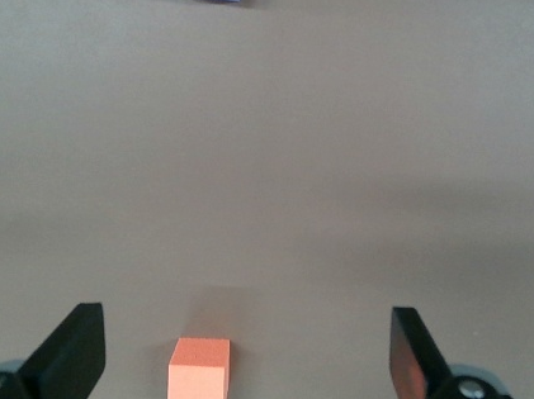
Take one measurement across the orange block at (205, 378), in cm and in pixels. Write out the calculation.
Actual size ≈ 6.5 cm
Endpoints: (167, 377), (228, 380)
Apparent size = √((228 - 167)² + (380 - 377)²) = 61 px
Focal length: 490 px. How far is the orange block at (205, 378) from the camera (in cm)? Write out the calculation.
Depth = focal length · actual size / apparent size = 490 · 6.5 / 61 = 52.2 cm
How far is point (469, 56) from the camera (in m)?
0.541
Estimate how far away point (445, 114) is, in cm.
54.9
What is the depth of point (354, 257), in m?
0.570
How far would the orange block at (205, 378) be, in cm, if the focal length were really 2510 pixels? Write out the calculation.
Depth = focal length · actual size / apparent size = 2510 · 6.5 / 61 = 267.5 cm
